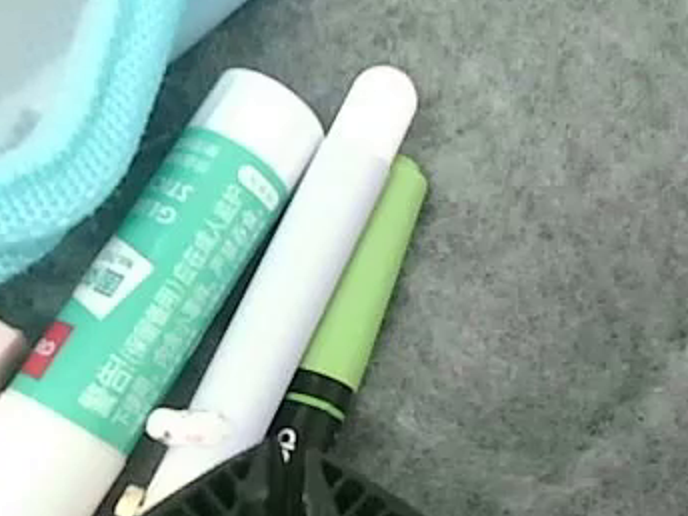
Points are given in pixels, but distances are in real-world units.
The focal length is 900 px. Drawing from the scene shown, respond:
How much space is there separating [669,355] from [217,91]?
0.093m

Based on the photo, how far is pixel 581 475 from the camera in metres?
0.155

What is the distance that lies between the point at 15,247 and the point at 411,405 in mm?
69

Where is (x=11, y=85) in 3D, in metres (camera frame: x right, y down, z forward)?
(-0.055, -0.028, 0.153)

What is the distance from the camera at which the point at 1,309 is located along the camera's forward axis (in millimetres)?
144

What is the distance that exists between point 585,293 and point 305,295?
54 mm

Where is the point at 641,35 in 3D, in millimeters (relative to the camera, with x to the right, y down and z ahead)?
(59, -44, 181)

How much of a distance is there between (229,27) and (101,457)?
0.260 ft

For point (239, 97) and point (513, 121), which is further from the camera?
point (513, 121)

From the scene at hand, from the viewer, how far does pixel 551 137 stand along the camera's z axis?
6.75 inches

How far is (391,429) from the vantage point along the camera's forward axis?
151 mm

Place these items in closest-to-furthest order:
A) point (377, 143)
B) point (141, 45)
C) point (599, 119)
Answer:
point (141, 45), point (377, 143), point (599, 119)

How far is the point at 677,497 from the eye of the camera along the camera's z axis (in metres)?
0.157

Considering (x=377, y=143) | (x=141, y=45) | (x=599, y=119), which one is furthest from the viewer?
(x=599, y=119)

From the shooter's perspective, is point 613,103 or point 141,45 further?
point 613,103

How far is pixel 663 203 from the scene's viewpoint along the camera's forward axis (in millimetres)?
172

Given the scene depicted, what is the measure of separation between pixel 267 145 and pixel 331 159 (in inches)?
0.42

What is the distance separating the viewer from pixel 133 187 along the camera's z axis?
0.154 meters

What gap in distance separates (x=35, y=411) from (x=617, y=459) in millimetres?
98

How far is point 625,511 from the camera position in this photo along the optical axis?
0.507 ft

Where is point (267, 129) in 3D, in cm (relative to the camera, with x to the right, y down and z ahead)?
(-1.2, -2.1, 14.9)

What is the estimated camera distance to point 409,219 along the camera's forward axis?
0.157 meters

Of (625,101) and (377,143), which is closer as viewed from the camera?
(377,143)
